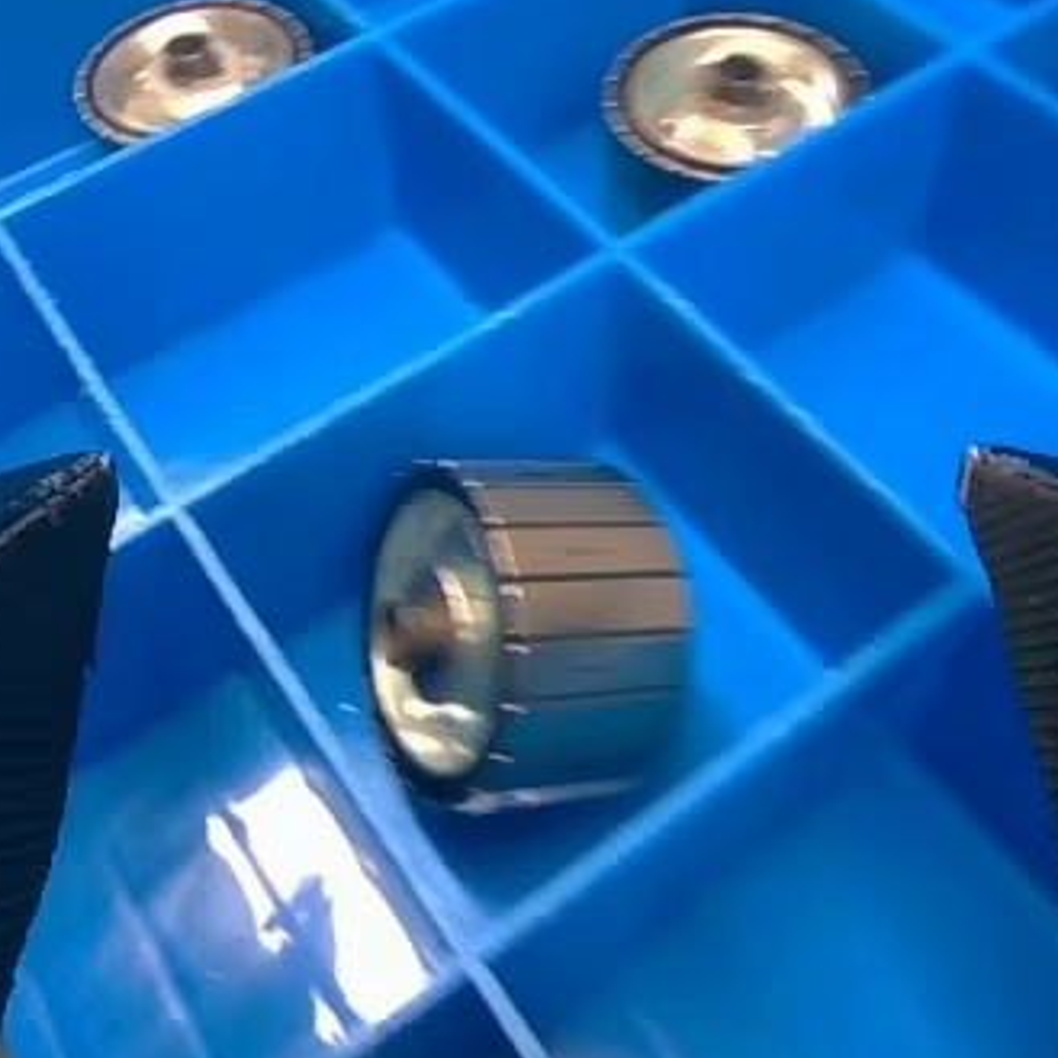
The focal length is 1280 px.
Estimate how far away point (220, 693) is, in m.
0.148
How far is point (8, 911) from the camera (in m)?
0.078
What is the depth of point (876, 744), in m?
0.130
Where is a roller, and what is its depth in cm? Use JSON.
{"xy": [529, 625], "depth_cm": 12.0}
